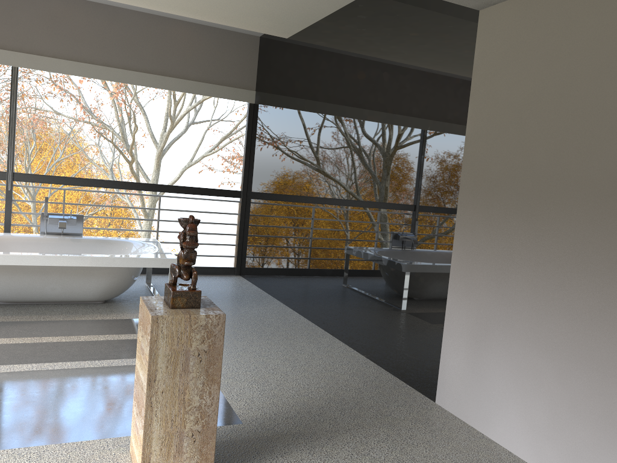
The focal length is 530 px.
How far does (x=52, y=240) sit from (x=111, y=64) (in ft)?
6.85

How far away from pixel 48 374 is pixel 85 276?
1.52 m

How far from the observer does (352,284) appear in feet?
13.8

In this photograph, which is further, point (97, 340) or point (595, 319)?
point (97, 340)

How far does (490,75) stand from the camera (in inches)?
116

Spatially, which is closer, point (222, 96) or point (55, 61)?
point (55, 61)

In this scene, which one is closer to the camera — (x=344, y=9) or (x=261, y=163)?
(x=344, y=9)

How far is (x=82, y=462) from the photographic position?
2.23 m

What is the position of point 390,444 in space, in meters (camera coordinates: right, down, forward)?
(0.41, 1.08, 2.64)

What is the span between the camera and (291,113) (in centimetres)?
555

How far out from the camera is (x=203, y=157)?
19.1 metres

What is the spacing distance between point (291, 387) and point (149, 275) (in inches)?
120

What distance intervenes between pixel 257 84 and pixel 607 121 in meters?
4.89

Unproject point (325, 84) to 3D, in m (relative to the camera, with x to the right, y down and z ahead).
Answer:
(0.15, -1.29, 4.85)

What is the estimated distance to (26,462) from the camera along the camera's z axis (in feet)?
7.21

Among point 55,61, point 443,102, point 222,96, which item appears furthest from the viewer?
point 222,96

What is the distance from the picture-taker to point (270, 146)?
606cm

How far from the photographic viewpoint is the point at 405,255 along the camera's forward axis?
359 cm

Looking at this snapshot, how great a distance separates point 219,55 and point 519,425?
5298 millimetres

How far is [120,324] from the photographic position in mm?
4241

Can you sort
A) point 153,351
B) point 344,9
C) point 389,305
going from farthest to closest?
point 344,9 → point 389,305 → point 153,351

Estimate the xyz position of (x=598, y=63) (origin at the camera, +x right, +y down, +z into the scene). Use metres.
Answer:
(1.27, -0.71, 2.35)

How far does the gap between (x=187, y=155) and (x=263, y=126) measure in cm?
232
